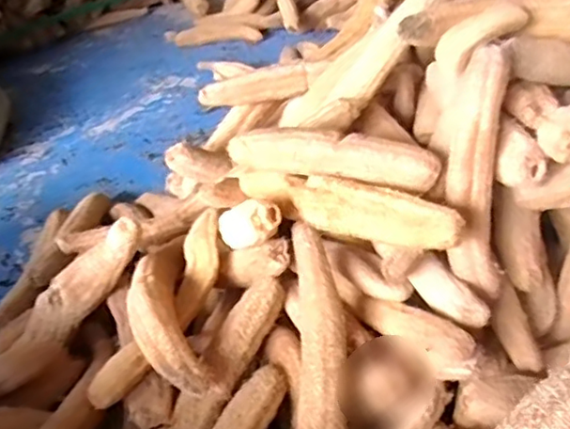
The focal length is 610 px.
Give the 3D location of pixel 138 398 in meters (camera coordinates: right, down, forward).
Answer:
(-0.228, 0.286, 0.943)

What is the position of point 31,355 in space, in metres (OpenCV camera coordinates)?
(-0.449, 0.250, 1.094)

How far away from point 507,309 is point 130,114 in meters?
1.698

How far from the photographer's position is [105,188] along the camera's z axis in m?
1.788

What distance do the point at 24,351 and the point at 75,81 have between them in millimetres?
1778

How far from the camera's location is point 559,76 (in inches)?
39.51

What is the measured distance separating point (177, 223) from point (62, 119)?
125.3cm

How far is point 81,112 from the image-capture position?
2334 mm

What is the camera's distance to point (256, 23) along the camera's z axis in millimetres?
2736

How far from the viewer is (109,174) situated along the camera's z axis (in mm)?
1880

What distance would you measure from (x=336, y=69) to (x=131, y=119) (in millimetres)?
1166

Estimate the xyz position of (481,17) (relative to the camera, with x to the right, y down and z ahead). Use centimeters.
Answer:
(31.0, -30.8, 97.4)

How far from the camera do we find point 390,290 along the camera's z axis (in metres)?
0.907

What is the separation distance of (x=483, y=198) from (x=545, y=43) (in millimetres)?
278

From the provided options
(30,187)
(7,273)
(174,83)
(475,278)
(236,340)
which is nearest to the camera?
(475,278)

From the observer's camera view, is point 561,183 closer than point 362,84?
Yes

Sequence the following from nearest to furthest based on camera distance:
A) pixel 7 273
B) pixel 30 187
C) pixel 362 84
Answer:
1. pixel 362 84
2. pixel 7 273
3. pixel 30 187

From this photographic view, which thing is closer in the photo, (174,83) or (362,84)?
(362,84)

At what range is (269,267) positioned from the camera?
3.335ft

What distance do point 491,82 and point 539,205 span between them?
21.2 centimetres

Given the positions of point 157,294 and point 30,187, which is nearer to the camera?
point 157,294

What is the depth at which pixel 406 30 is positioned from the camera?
0.968m

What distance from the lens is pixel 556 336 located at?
908 mm
